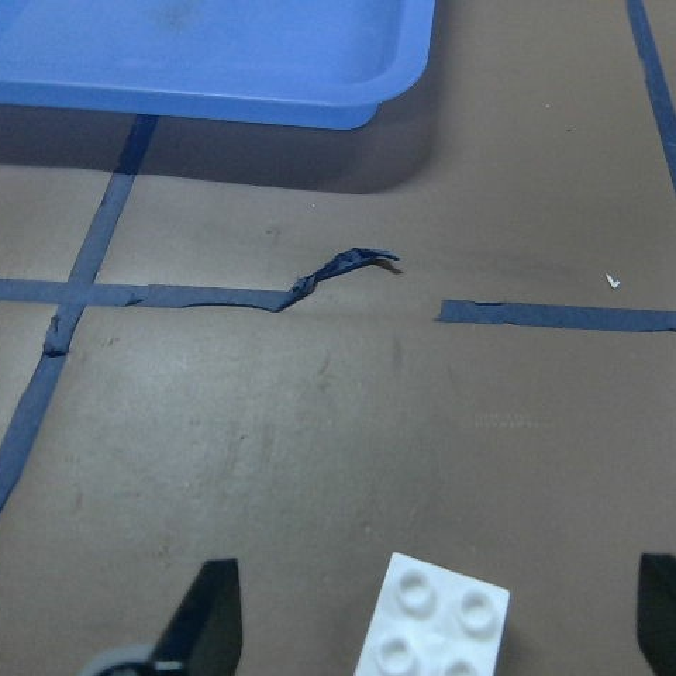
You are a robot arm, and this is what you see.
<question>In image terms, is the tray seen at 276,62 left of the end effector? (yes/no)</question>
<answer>yes</answer>
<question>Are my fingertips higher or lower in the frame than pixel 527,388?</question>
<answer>lower</answer>
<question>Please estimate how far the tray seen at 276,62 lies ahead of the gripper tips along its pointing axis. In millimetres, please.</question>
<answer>~180 mm</answer>
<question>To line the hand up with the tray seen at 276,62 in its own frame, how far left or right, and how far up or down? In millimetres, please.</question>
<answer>left 68 mm, up 179 mm</answer>
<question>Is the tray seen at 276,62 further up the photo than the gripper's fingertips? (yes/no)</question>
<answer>yes</answer>
